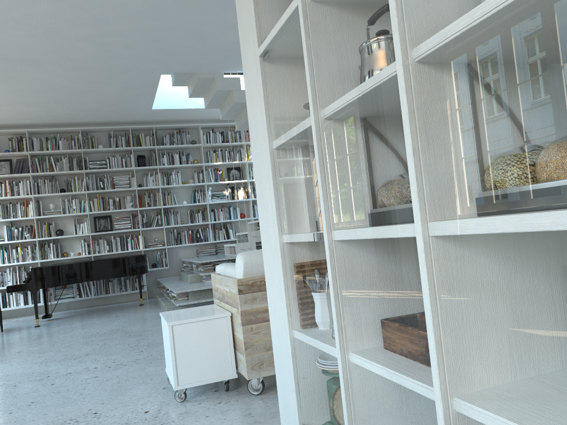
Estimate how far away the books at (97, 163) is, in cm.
879.1
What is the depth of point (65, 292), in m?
8.490
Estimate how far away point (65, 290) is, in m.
8.490
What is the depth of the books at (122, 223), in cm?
886.1
